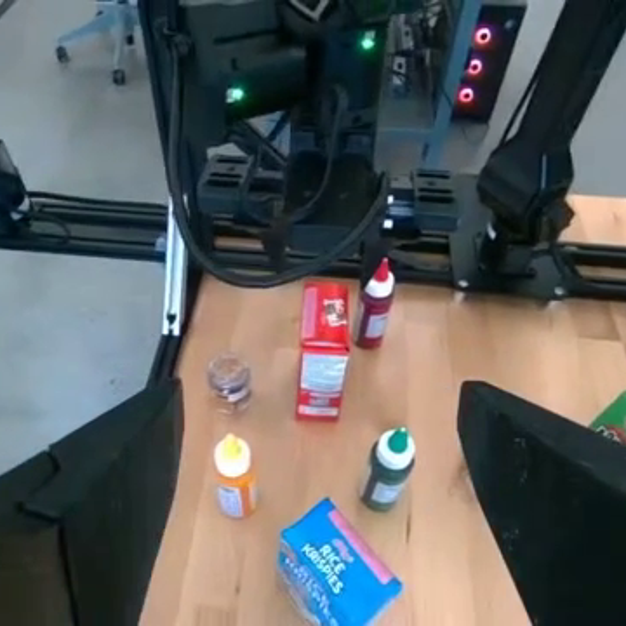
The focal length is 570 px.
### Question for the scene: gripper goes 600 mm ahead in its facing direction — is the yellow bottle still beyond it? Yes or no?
No.

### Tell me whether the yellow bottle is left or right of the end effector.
Left.

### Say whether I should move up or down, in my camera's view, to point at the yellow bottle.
Down.

